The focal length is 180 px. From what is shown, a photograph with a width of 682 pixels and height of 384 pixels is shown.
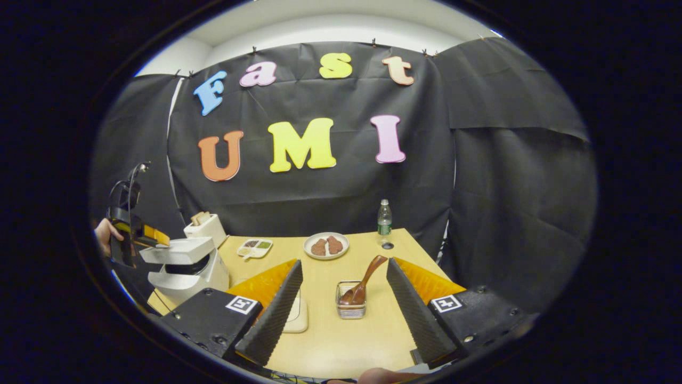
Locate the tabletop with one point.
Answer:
(346, 341)

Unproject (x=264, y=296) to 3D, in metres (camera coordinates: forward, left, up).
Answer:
(0.079, 0.047, -0.069)

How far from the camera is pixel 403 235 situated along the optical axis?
2.582ft

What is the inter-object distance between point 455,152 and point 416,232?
63.7cm

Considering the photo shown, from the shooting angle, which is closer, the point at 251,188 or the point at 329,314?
the point at 329,314

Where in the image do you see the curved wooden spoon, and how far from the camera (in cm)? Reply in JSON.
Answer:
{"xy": [365, 280], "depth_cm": 37.8}

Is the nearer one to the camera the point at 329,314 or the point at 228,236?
the point at 329,314

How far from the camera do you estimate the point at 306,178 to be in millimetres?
889

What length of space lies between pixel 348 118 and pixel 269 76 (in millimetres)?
599

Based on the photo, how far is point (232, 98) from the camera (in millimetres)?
712

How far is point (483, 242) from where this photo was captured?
2.231 ft

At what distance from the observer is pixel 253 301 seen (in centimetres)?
6.5

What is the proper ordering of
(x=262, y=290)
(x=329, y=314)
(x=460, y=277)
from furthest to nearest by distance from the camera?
(x=460, y=277) > (x=329, y=314) > (x=262, y=290)

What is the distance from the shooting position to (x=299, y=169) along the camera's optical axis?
879 millimetres

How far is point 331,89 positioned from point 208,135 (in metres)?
0.793

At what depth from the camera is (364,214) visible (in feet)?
3.138

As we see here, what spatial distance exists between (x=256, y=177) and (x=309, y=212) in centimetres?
37.0

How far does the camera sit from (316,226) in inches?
36.97

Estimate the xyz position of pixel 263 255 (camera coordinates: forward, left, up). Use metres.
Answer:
(0.651, 0.342, -0.297)
